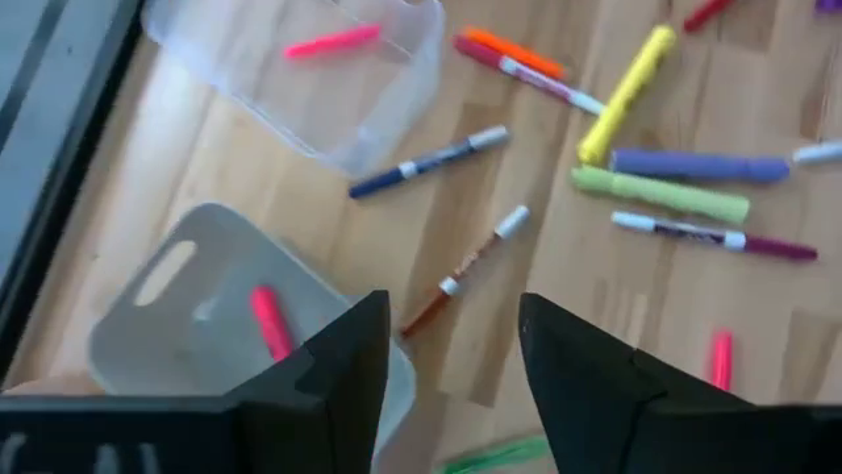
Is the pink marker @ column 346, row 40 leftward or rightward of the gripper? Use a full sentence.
To grasp the pink marker @ column 346, row 40, the jaws have to slide left.
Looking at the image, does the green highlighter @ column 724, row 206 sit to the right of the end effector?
Yes
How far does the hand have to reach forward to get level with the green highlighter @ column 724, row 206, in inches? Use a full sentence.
Counting only the direction the gripper points, the green highlighter @ column 724, row 206 is ahead of the jaw tips by 7.7in.
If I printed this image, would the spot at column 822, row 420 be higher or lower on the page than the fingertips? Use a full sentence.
The spot at column 822, row 420 is lower in the image.
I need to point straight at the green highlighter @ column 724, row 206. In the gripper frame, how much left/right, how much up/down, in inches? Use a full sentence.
The in-plane displacement from the gripper axis to the green highlighter @ column 724, row 206 amounts to 8.0in to the right and 0.9in down.
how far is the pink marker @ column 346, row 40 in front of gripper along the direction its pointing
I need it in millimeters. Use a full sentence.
The pink marker @ column 346, row 40 lies ahead of the gripper tips, along the gripper axis, by 312mm.
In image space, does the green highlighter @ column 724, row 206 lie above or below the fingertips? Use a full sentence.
The green highlighter @ column 724, row 206 appears above the fingertips in the image.
